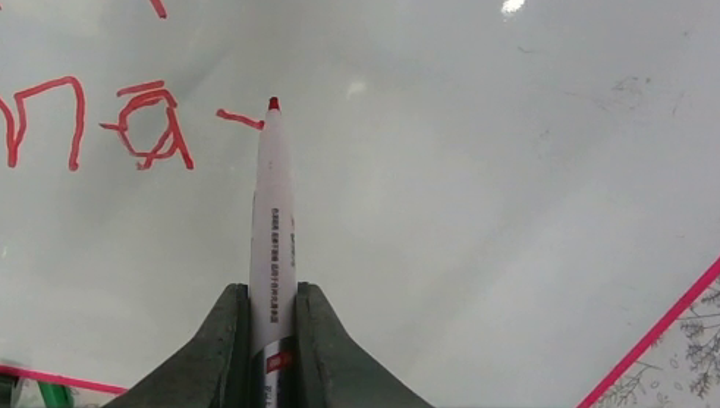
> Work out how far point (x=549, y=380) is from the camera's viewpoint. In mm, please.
Approximately 334mm.
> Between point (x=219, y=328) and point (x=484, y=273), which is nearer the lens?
Pretty sure it's point (x=219, y=328).
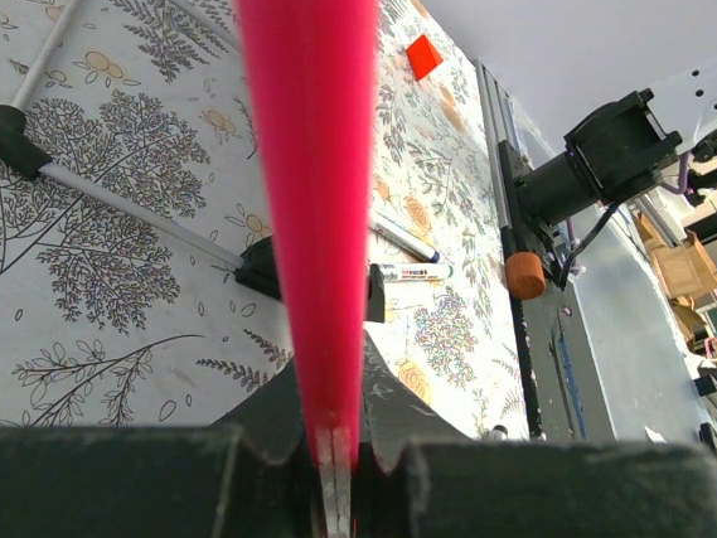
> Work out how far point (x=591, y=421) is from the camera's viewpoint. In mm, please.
Approximately 436mm.
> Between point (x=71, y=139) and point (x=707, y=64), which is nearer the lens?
Pretty sure it's point (x=71, y=139).
